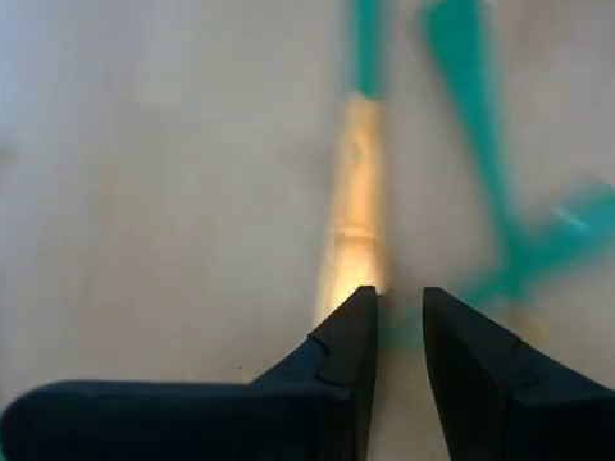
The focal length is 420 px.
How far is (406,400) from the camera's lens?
0.13 m

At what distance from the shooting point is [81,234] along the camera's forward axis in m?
0.17

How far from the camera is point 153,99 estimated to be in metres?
0.17

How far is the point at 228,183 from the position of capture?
0.523 feet

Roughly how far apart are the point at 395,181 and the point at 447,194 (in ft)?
0.07

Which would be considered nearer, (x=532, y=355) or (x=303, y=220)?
(x=532, y=355)

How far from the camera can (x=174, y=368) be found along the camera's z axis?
0.513 ft

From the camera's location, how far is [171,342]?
0.516ft

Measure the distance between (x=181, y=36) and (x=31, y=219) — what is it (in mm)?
95

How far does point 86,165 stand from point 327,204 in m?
0.10

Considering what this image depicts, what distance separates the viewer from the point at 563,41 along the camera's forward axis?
13.3 cm

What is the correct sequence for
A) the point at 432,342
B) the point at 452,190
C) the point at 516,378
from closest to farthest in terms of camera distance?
1. the point at 516,378
2. the point at 432,342
3. the point at 452,190

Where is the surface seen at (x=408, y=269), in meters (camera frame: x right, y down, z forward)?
(0.036, 0.014, 0.145)

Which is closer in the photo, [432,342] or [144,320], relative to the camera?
[432,342]

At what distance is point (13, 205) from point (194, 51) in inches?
3.82

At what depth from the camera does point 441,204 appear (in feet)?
0.48

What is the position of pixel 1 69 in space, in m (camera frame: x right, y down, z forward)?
(-0.130, -0.069, 0.191)

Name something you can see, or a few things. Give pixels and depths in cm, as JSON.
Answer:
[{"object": "knife", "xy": [351, 206], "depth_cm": 15.5}]
